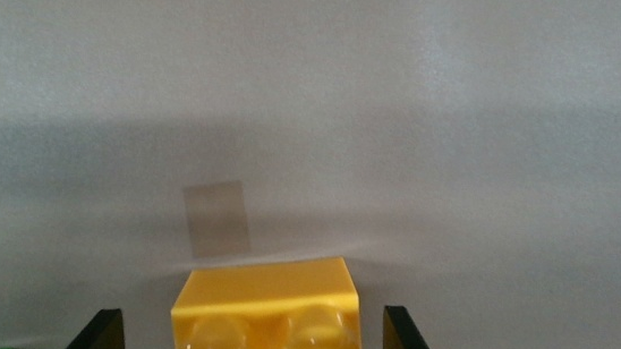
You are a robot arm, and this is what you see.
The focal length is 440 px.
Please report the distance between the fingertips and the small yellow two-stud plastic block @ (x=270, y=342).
around 2.2 centimetres
